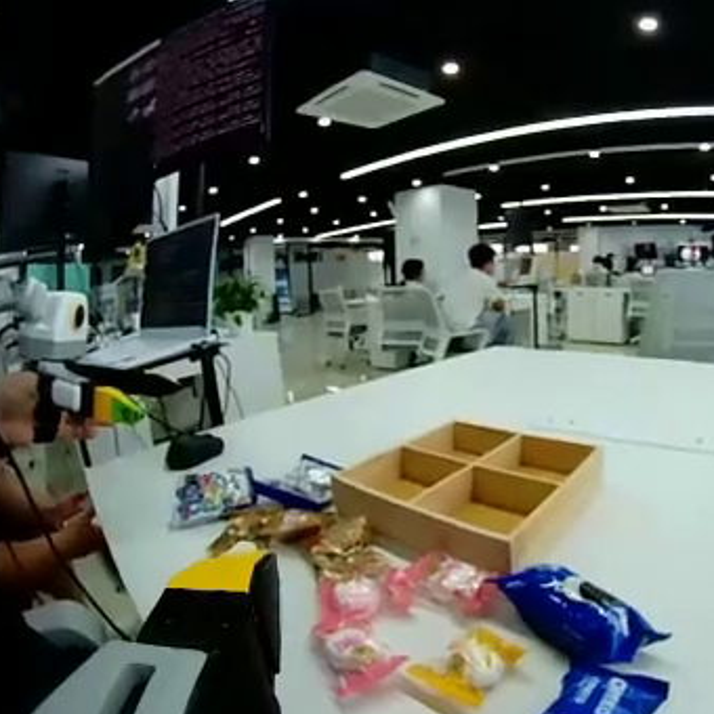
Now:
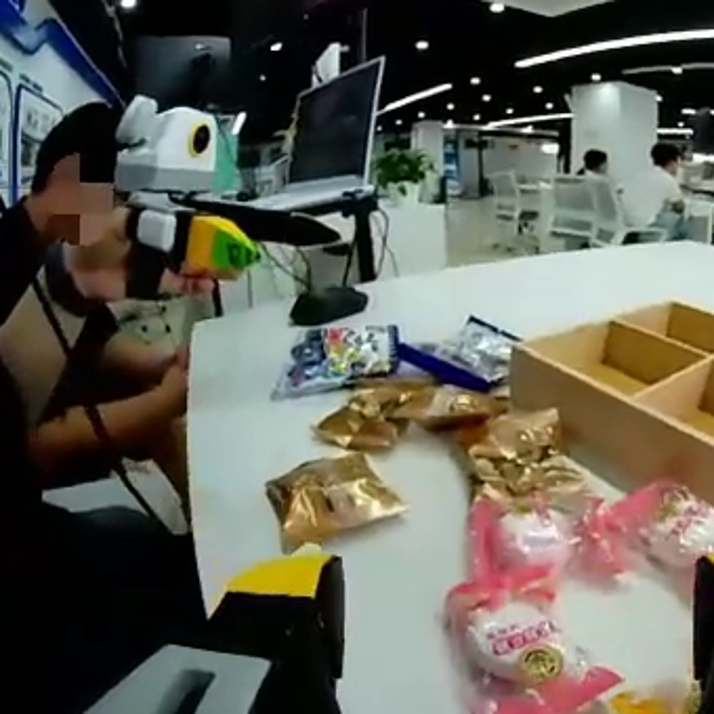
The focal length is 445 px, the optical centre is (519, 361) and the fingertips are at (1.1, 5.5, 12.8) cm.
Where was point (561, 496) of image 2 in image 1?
[371, 569]
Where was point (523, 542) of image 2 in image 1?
[349, 597]
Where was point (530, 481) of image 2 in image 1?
[351, 564]
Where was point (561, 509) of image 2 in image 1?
[371, 576]
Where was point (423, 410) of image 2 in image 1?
[278, 528]
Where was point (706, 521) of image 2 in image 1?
[459, 571]
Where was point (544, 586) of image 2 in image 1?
[364, 617]
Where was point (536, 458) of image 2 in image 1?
[354, 550]
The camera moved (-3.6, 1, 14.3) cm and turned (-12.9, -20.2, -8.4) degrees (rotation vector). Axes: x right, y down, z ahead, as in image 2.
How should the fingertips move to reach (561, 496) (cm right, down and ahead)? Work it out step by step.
Same point in image 1: (371, 569)
Lens distortion: too large to triangulate
Estimated depth ≈ 21.9 cm
Right of the camera ≈ 2.2 cm
Down from the camera ≈ 6.9 cm
From the fingertips = (right, down, depth) - fingertips = (2.2, 6.9, 21.9) - (1.1, 5.5, 12.8) = (1.1, 1.4, 9.1) cm
Would closing now pinch that exact spot? no
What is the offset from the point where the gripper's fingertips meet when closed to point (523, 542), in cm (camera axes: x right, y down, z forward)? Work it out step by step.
Same point in image 1: (349, 597)
Lens distortion: too large to triangulate
Estimated depth ≈ 17.8 cm
Right of the camera ≈ 0.2 cm
Down from the camera ≈ 7.7 cm
From the fingertips = (right, down, depth) - fingertips = (0.2, 7.7, 17.8) - (1.1, 5.5, 12.8) = (-0.9, 2.2, 5.0) cm
Would closing now pinch that exact spot? no
